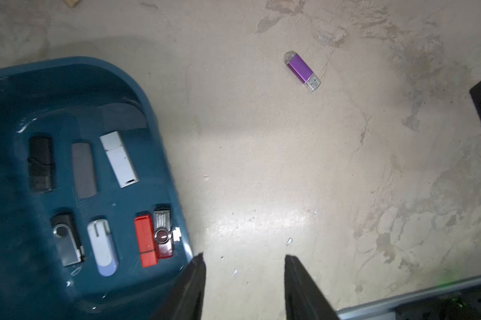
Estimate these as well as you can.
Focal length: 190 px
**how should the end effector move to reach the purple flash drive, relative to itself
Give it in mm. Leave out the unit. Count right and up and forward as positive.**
(59, 77, 206)

